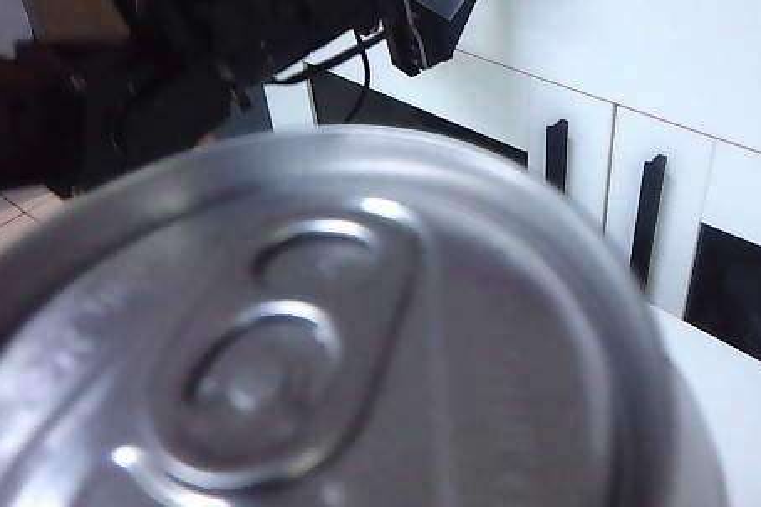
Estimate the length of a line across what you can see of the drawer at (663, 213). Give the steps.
Real span ~ 6.9 cm
Edges: (608, 204), (699, 219)
Span in pixels = sqrt((699 - 608)**2 + (219 - 204)**2) = 92 px
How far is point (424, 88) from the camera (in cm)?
64.2
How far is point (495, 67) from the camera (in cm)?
57.9
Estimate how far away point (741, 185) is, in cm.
48.8
